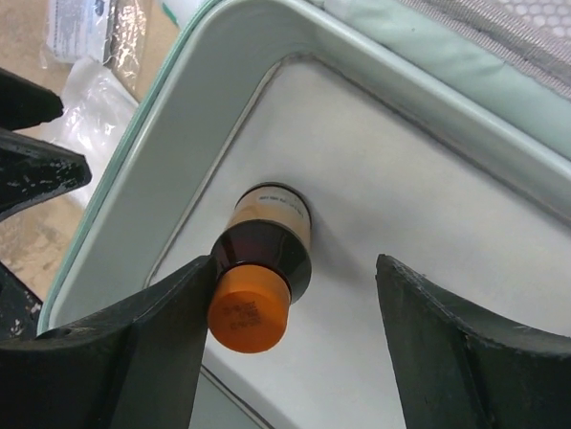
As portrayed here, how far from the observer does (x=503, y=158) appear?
149mm

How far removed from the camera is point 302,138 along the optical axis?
21.9cm

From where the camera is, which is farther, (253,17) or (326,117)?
(326,117)

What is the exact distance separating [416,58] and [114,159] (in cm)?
13.4

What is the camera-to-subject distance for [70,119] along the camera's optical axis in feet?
0.886

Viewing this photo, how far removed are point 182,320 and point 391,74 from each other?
0.114 metres

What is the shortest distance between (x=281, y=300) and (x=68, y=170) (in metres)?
0.097

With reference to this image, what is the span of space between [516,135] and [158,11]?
23.8cm

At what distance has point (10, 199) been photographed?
142mm

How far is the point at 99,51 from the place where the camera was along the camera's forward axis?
26.5cm

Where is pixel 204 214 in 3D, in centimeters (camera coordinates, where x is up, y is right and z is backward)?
(0.0, -5.3, -24.6)

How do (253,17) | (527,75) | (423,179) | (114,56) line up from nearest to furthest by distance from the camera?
(527,75), (253,17), (423,179), (114,56)

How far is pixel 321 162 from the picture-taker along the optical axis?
0.216m

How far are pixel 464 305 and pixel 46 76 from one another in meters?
0.332

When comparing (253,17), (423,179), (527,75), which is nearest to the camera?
(527,75)

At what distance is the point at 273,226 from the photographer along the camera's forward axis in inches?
6.26

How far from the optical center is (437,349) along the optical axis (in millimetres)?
84

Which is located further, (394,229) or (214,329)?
(394,229)

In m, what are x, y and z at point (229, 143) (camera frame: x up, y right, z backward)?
(0.044, -0.034, -0.233)

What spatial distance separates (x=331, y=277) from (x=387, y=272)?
3.57 inches

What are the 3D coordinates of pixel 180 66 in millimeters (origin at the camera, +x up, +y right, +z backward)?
(63, -44, -161)

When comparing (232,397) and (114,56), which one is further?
(114,56)

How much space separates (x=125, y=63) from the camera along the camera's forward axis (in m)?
0.267
